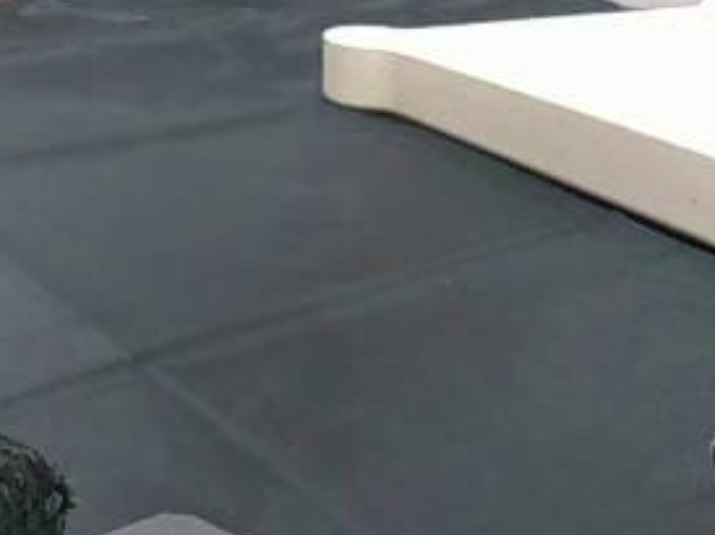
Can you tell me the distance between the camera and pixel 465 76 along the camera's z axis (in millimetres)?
509

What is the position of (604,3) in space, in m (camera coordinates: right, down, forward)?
(0.200, -0.212, 0.889)

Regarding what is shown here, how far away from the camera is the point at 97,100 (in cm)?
53.4

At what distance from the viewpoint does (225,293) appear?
14.22 inches

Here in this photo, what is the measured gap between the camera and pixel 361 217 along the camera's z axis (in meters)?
0.435

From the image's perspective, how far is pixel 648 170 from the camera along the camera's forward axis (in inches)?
17.23

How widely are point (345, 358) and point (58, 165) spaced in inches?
7.99

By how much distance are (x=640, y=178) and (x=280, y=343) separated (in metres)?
0.187

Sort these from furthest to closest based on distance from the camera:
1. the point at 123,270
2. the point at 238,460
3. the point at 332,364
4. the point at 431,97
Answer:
1. the point at 431,97
2. the point at 123,270
3. the point at 332,364
4. the point at 238,460

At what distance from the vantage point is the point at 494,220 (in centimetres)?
44.2

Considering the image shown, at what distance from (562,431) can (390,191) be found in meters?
0.192

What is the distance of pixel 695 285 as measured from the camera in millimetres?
392

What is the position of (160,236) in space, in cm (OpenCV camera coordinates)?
(-7.5, -1.2, 40.3)

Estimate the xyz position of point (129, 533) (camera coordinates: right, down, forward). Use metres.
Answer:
(-0.052, 0.061, 0.237)

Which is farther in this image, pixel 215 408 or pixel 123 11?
pixel 123 11

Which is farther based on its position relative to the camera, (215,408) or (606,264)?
(606,264)

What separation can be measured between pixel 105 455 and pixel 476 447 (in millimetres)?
98

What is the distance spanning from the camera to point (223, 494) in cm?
25.4

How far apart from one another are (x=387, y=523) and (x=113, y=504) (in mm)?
66

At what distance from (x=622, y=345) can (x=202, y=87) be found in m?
0.304

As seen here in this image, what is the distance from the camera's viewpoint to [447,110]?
0.520 meters

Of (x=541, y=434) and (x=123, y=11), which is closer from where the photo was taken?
(x=541, y=434)

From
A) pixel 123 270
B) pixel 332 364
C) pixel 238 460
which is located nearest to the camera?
pixel 238 460
